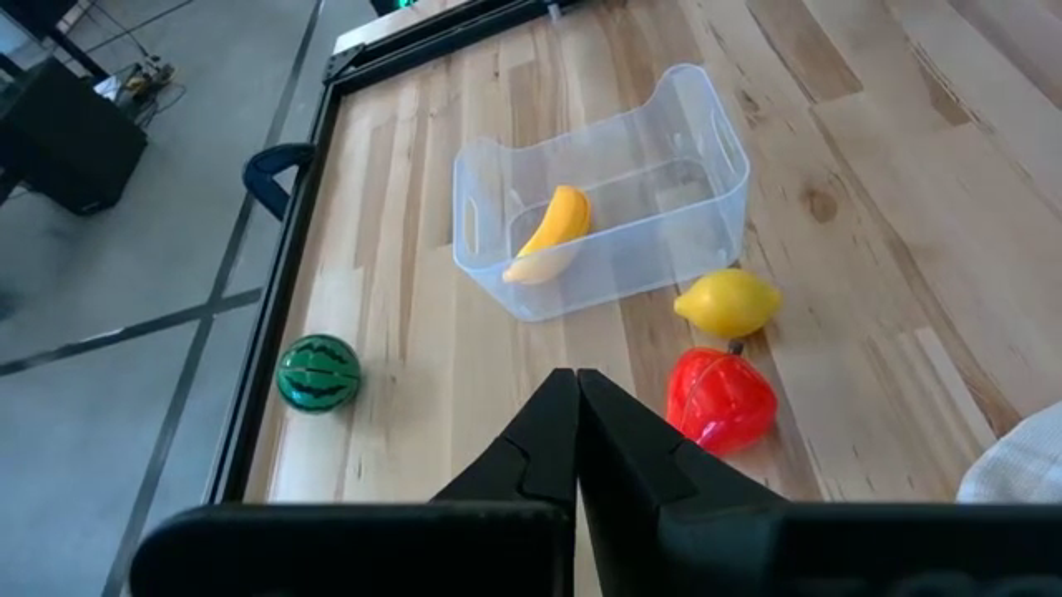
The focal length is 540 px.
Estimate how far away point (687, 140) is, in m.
0.458
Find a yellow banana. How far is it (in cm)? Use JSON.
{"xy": [566, 221], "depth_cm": 40.9}
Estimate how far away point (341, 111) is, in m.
0.707
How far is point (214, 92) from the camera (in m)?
3.403
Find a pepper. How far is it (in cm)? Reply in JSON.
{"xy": [720, 395], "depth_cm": 29.3}
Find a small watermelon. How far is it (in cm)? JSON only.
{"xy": [319, 372], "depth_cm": 40.1}
